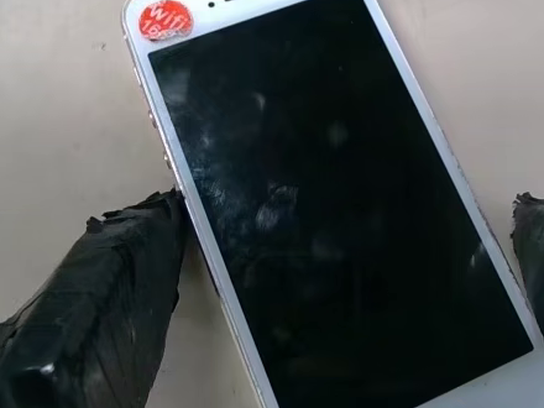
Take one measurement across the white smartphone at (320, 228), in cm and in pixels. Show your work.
Real span ≈ 5.6 cm
Opposite edges: (209, 270), (463, 175)
Apparent span = √((463 − 209)² + (270 − 175)²) = 271 px
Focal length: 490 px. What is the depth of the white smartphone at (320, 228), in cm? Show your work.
Depth = focal length × real span ÷ apparent span = 490 × 5.6 ÷ 271 = 10.1 cm
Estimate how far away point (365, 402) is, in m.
0.090
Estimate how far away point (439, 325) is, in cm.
9.5
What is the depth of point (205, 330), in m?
0.099
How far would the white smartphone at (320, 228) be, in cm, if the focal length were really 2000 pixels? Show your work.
Depth = focal length × real span ÷ apparent span = 2000 × 5.6 ÷ 271 = 41.3 cm
